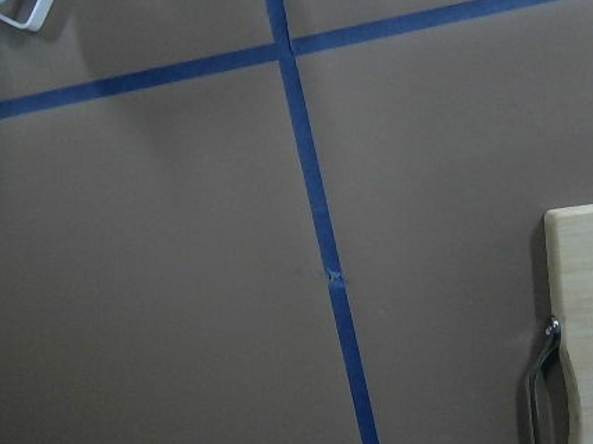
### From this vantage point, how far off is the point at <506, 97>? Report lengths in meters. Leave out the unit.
0.365

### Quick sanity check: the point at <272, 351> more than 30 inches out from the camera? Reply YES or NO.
NO

